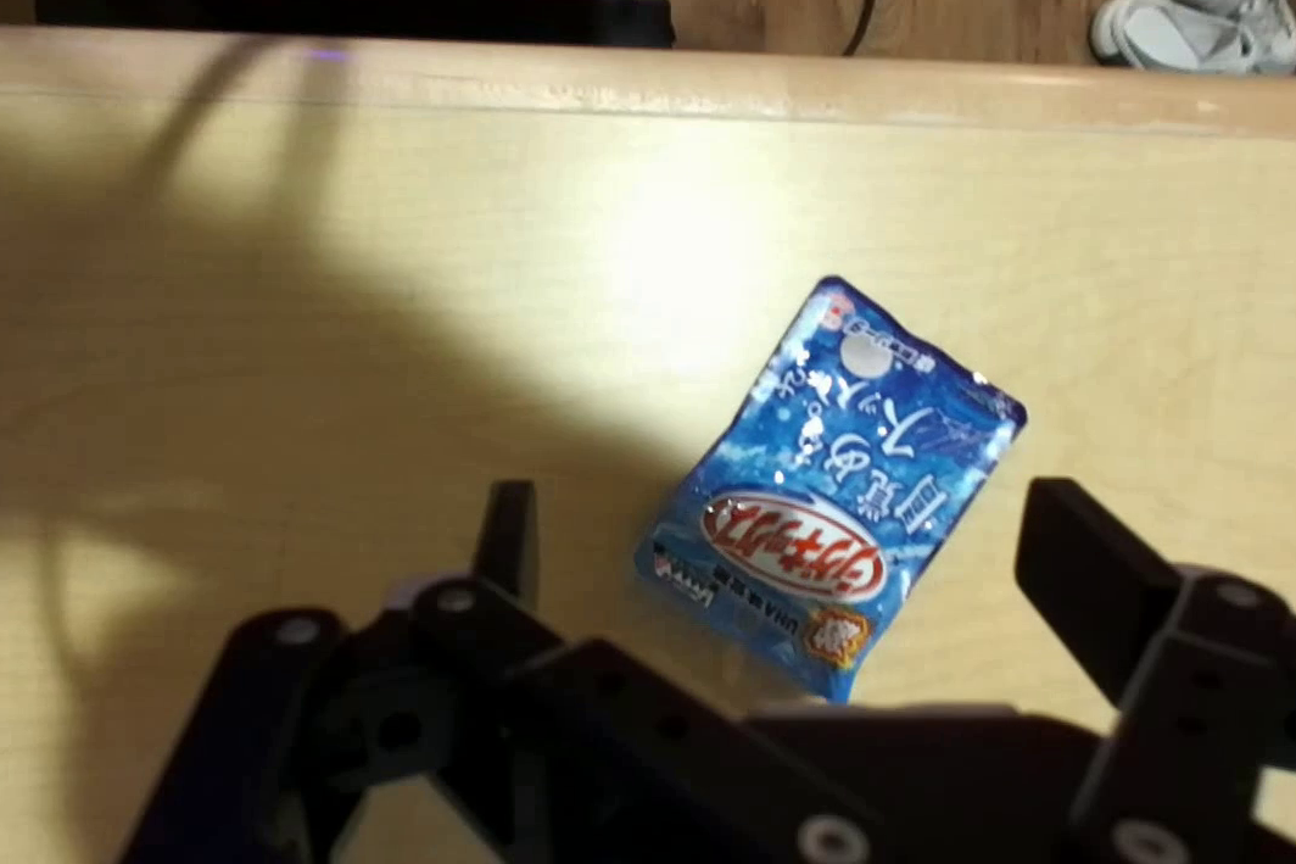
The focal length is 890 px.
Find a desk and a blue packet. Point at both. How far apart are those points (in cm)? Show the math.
Desk: at (1210, 328), depth ≈ 31.6 cm
Blue packet: at (832, 499), depth ≈ 30.5 cm
Offset across the image ≈ 14.9 cm
Depth offset = 31.6 − 30.5 = 1.1 cm
Straight-line distance = √(offset across the image² + depth offset²) = √(14.9² + 1.1²) = 14.9 cm
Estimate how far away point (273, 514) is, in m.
0.298
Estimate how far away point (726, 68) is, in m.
0.301
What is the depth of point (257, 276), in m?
0.296
